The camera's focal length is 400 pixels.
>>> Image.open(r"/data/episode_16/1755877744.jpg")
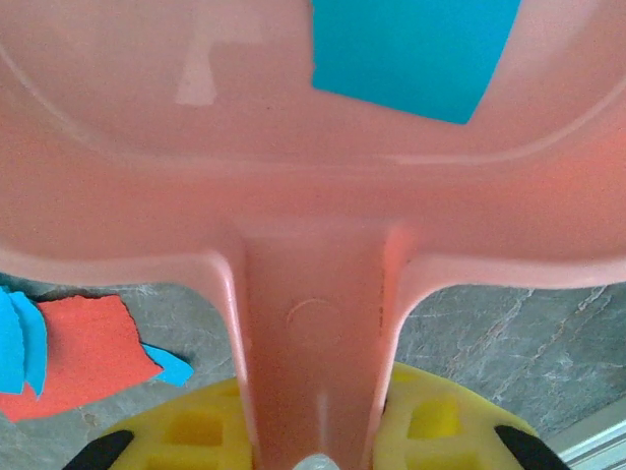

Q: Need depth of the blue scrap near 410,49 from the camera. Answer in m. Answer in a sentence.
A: I'd say 0.073 meters.
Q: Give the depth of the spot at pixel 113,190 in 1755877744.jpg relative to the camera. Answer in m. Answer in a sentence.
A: The spot at pixel 113,190 in 1755877744.jpg sits about 0.072 meters away.
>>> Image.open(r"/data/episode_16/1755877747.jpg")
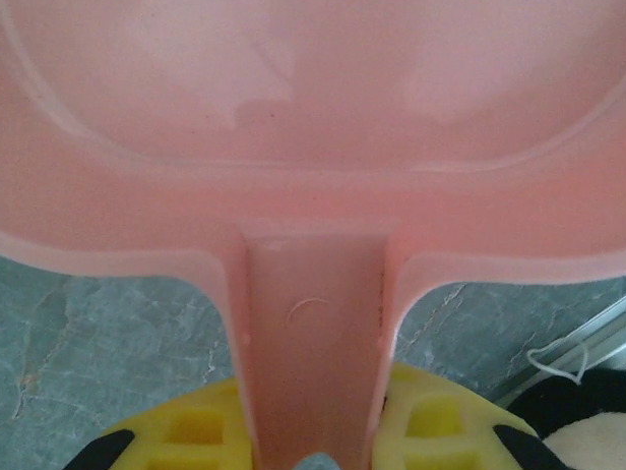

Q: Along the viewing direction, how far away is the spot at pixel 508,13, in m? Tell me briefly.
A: 0.068 meters or so.
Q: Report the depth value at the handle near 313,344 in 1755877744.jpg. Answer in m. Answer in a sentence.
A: It's roughly 0.067 meters from the lens.
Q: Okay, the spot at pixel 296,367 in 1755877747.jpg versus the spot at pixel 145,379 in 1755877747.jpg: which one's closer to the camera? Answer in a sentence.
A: It looks like the spot at pixel 296,367 in 1755877747.jpg is nearer.
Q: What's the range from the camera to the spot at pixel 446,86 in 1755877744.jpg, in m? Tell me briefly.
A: 0.078 meters or so.
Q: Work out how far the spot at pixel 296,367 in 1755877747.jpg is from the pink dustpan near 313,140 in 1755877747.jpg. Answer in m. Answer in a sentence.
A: I get 0.041 meters.
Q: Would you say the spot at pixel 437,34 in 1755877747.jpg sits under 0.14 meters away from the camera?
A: yes
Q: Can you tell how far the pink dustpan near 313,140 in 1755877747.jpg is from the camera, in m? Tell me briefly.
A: About 0.076 meters from the camera.
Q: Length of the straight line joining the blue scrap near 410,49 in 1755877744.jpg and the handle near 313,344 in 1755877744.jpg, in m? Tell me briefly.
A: Close to 0.056 meters.
